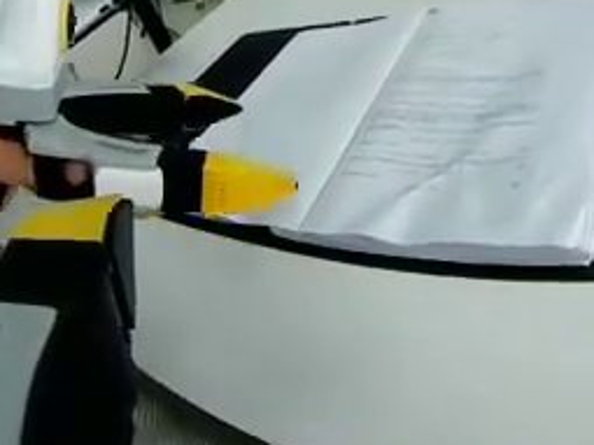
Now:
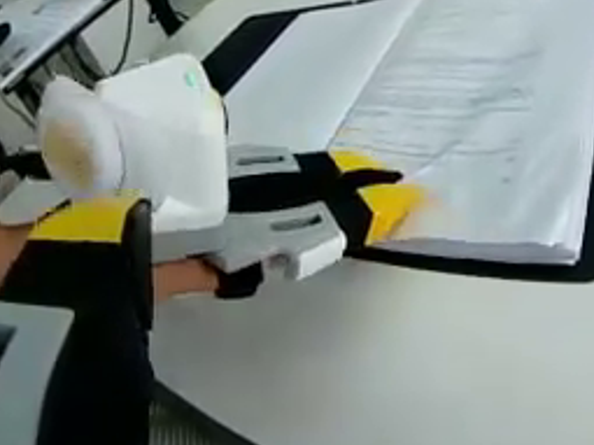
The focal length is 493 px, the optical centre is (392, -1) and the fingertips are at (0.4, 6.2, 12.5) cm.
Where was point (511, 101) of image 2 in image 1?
[516, 116]
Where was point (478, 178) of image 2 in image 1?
[489, 186]
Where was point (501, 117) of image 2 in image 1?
[508, 131]
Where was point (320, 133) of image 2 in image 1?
[330, 146]
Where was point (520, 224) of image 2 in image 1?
[534, 228]
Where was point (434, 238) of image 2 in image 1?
[449, 242]
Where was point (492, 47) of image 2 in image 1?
[495, 66]
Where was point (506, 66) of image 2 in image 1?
[510, 83]
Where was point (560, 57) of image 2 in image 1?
[562, 75]
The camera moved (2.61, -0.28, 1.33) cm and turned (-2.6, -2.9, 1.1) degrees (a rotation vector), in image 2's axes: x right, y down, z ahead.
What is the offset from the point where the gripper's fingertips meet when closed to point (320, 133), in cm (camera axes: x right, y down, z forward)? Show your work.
Match in image 1: (330, 146)
Lens distortion: small
Without the rotation = (330, 146) rotated by (2.6, 2.9, -1.1) degrees = (358, 122)
Disparity in x = 358 − 320 = 38 px
Pixels from centre = 358 − 392 = -34 px
Depth = (focal length × move right − pixels from centre × move ahead) ÷ disparity = (493 × 2.61 − (-34) × 1.33) ÷ 38 = (1286.73 − (-45.22)) ÷ 38 = 1331.95 ÷ 38 = 35.1 cm
Right of the camera ≈ -5.4 cm
Down from the camera ≈ 9.9 cm
From the fingertips = (right, down, depth) − fingertips = (-5.4, 9.9, 35.1) − (0.4, 6.2, 12.5) = (-5.8, 3.7, 22.6) cm
Between the fingers? no
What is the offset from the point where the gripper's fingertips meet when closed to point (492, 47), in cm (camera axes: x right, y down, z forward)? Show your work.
Match in image 1: (495, 66)
Lens distortion: small
Without the rotation = (495, 66) rotated by (2.6, 2.9, -1.1) degrees = (522, 42)
Disparity in x = 522 − 492 = 30 px
Pixels from centre = 522 − 392 = 130 px
Depth = (focal length × move right − pixels from centre × move ahead) ÷ disparity = (493 × 2.61 − 130 × 1.33) ÷ 30 = (1286.73 − 172.9) ÷ 30 = 1113.83 ÷ 30 = 37.1 cm
Right of the camera = (x − centre x) × depth ÷ focal length = (492 − 392) × 37.1 ÷ 493 = 7.5 cm
Down from the camera = (y − centre y) × depth ÷ focal length = (47 − (-1)) × 37.1 ÷ 493 = 3.6 cm
From the fingertips = (right, down, depth) − fingertips = (7.5, 3.6, 37.1) − (0.4, 6.2, 12.5) = (7.1, -2.6, 24.6) cm
Between the fingers? no
